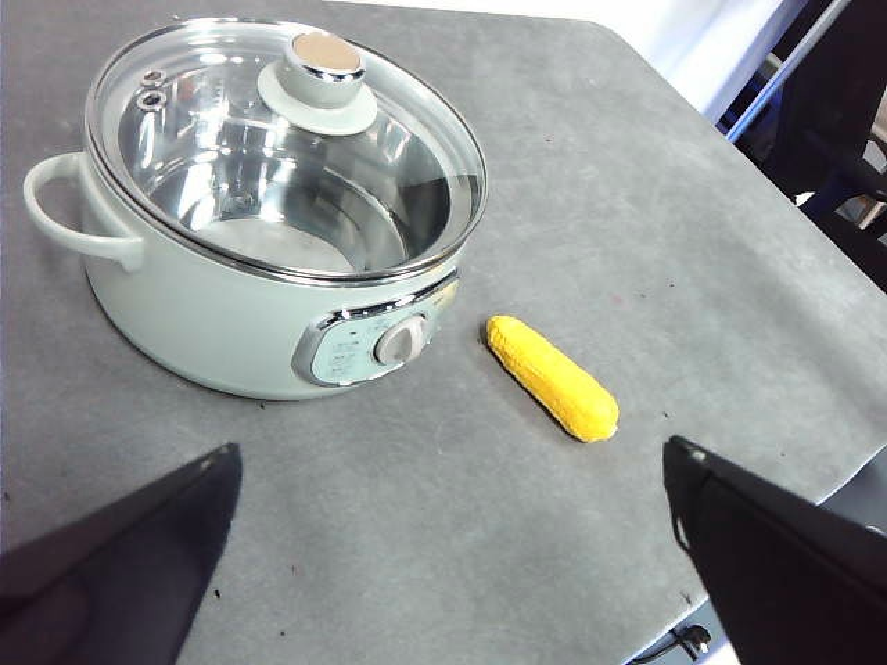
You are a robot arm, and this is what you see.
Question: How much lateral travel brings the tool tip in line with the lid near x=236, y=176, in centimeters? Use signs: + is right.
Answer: -16.5

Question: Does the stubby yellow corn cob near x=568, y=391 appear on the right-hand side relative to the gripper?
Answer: yes

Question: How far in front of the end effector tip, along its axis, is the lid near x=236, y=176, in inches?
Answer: 14.8

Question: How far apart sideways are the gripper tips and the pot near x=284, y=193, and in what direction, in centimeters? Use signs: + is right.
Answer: -13.5

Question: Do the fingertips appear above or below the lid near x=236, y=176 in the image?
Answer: below

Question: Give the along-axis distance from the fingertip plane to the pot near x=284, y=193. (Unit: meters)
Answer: 0.398

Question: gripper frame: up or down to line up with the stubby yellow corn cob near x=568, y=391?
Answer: down

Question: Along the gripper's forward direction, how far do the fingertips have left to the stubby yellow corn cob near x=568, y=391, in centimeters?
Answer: 33.0

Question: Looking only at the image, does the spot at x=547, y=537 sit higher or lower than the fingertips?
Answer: lower

